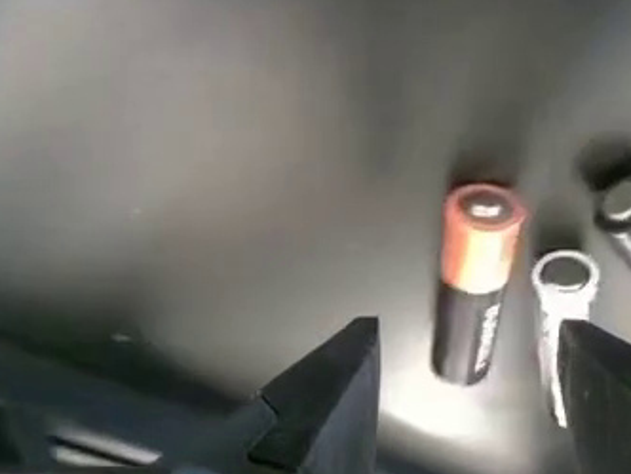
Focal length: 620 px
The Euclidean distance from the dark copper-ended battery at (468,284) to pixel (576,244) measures 3cm.
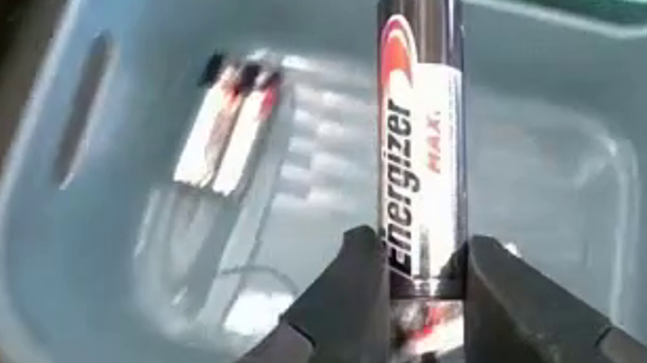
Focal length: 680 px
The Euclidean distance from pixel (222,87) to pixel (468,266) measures 17cm.
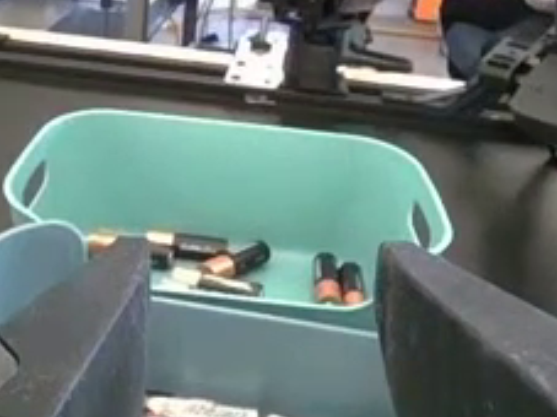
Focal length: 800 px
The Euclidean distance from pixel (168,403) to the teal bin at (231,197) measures 19cm.
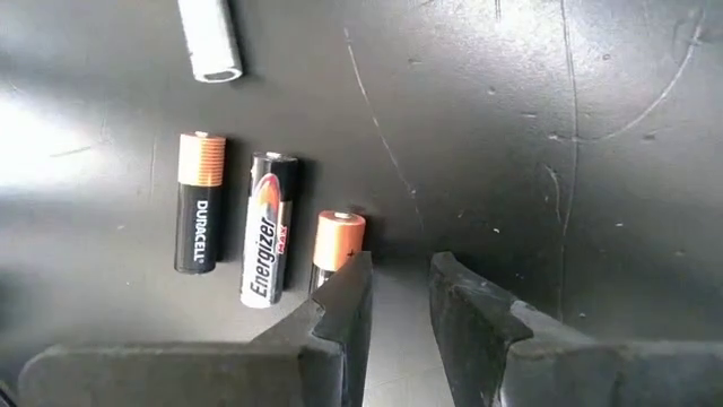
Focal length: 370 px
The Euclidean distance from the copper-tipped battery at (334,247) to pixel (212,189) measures 5cm.
